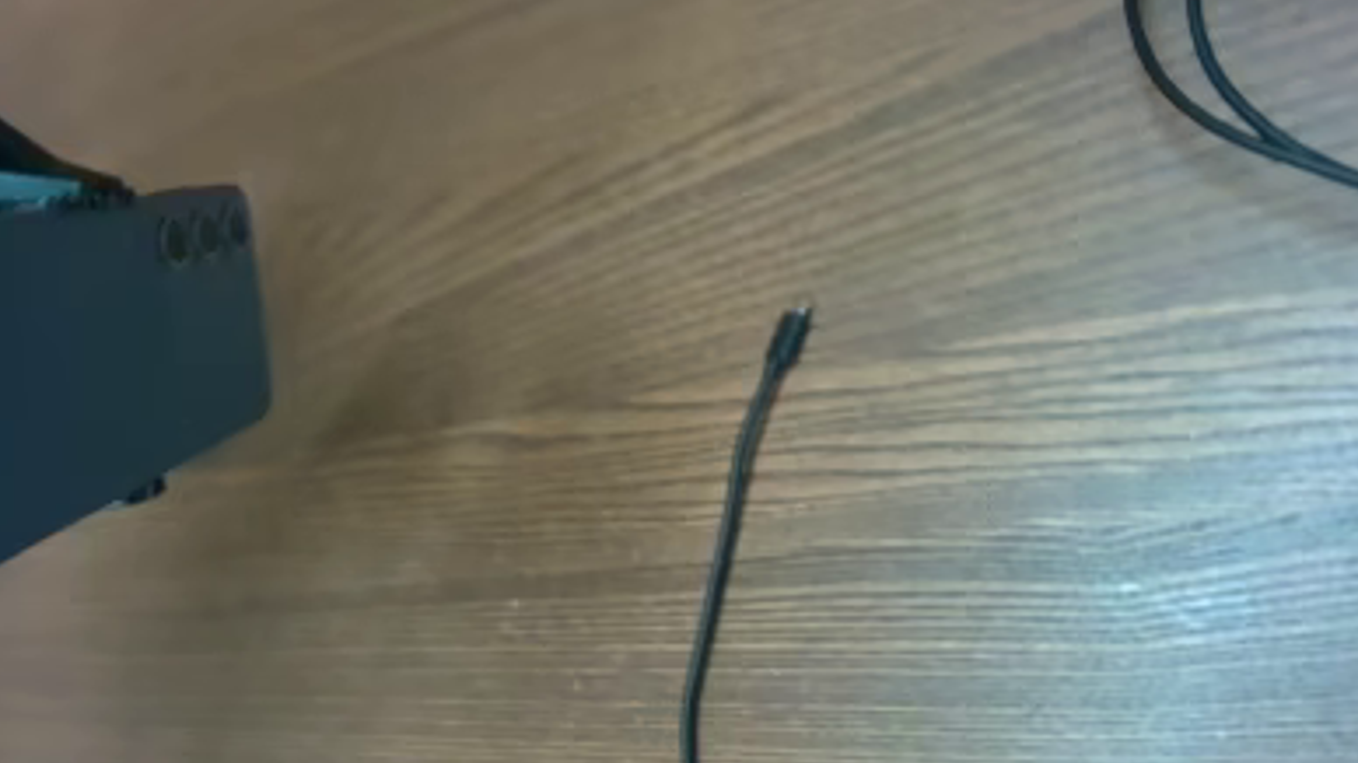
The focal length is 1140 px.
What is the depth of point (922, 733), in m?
0.405
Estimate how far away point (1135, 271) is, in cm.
39.3
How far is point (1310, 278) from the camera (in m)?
0.366
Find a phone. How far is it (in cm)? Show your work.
Pixel: (47, 334)
Endpoints: (22, 206), (69, 521)
Span in the image = √((69 - 22)² + (521 - 206)²) = 318 px
Real span ≈ 7.6 cm
Depth = focal length × real span / span in the image = 1140 × 7.6 / 318 = 27.2 cm
